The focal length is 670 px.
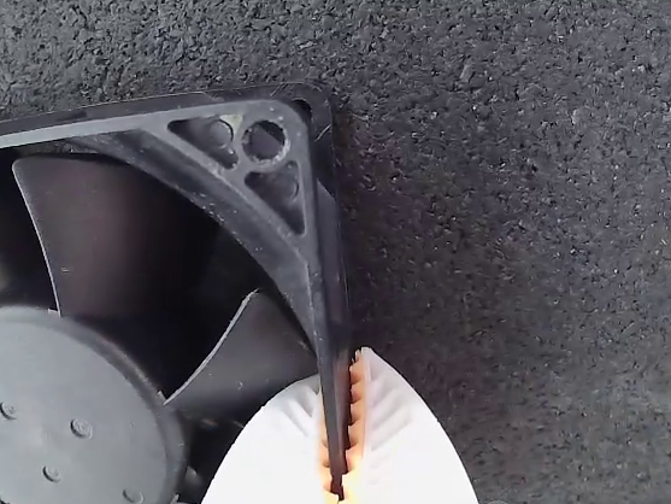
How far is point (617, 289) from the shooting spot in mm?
105

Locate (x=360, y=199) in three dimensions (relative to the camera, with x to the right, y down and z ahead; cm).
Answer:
(0.4, -0.8, 10.6)

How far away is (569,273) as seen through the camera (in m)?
0.105

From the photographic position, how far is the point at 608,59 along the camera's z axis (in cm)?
9.3

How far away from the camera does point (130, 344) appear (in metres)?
0.089

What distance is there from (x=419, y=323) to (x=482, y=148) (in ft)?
0.103

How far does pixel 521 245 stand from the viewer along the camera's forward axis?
10.5cm

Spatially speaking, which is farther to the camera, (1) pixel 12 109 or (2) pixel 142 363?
(1) pixel 12 109

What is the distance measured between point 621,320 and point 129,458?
0.084 m

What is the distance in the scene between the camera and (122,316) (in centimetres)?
9.2

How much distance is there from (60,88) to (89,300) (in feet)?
0.144

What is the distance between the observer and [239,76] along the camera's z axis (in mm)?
103

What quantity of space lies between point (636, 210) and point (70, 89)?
0.100 metres

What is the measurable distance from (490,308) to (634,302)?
0.086ft

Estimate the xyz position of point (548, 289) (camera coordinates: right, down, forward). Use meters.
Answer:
(0.036, 0.006, 0.106)

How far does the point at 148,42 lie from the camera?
0.337ft

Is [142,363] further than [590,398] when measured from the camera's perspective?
No

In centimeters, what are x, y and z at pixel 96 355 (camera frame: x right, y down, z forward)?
(-3.3, 1.4, 8.6)

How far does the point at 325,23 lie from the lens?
9.8 centimetres

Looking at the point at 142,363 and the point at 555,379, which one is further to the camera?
the point at 555,379

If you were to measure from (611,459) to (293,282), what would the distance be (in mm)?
79
